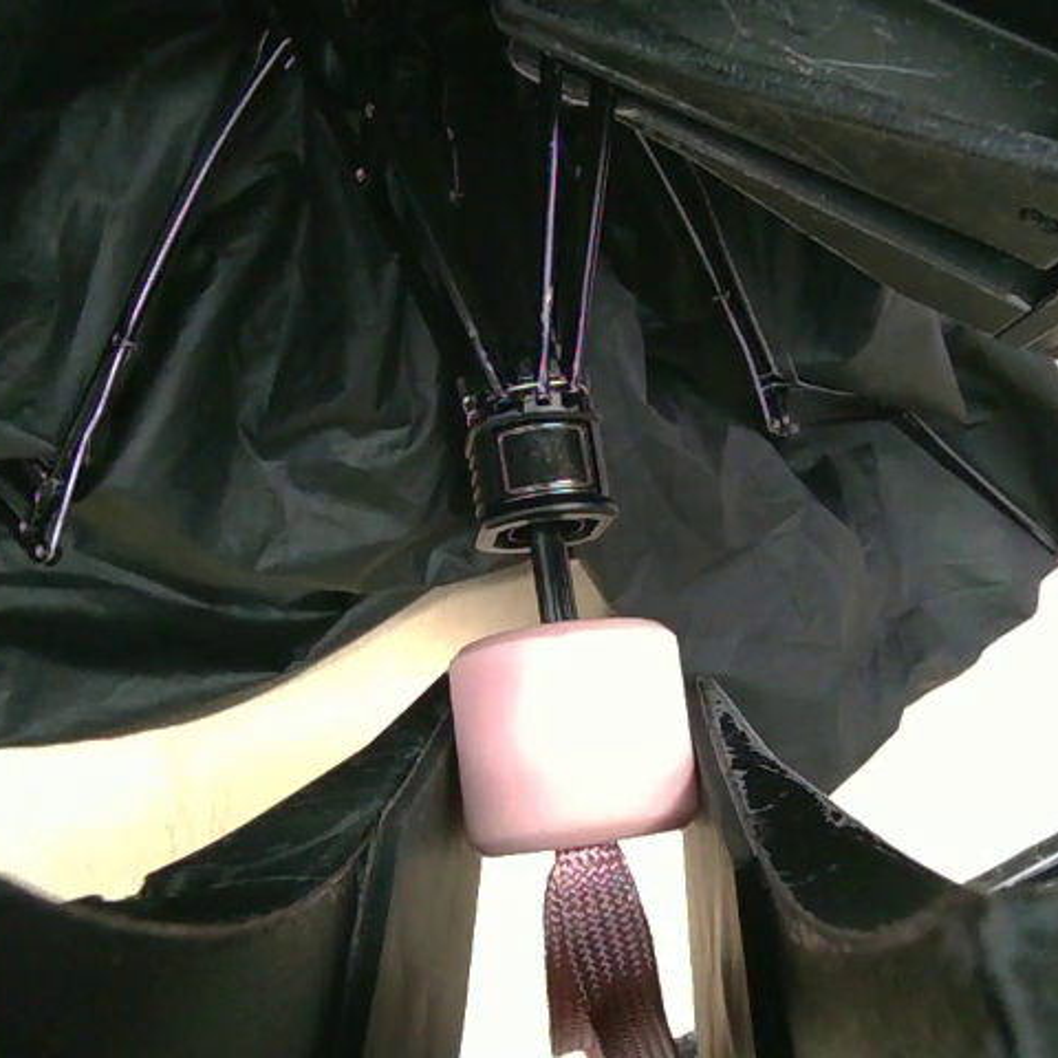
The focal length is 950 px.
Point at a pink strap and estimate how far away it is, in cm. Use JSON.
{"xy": [600, 953], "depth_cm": 11.2}
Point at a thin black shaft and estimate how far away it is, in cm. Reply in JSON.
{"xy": [549, 538], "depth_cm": 12.8}
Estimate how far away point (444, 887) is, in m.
0.106
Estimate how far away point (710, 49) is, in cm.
11.4
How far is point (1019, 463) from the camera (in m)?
0.419
